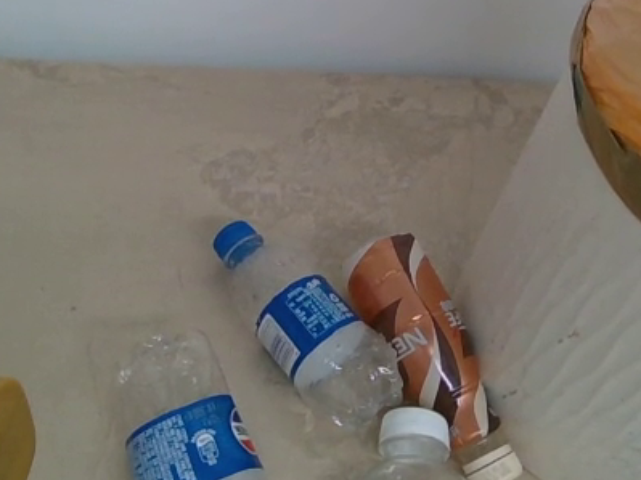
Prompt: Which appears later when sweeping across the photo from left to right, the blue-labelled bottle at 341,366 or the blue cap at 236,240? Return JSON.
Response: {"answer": "the blue-labelled bottle"}

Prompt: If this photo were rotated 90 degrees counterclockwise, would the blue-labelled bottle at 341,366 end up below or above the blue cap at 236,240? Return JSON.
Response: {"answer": "above"}

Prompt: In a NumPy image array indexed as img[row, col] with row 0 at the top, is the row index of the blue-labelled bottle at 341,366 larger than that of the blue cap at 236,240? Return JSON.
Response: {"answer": "yes"}

